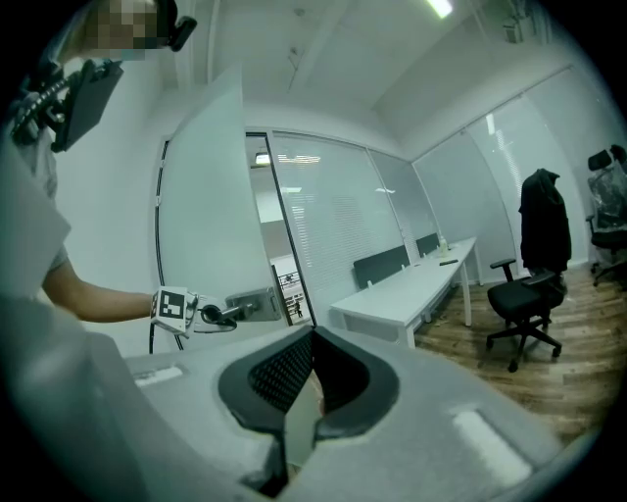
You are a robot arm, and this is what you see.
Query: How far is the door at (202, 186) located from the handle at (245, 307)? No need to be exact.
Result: 0.93 m
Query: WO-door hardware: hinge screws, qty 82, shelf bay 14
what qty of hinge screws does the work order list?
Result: 82
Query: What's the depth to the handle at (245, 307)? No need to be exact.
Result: 0.34 m
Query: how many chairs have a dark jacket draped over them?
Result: One
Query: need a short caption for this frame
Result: Gripper view of an office with a partly open glass door
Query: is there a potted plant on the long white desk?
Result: No, there's no potted plant on the desk.
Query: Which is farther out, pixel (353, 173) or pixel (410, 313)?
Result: Pixel (353, 173)
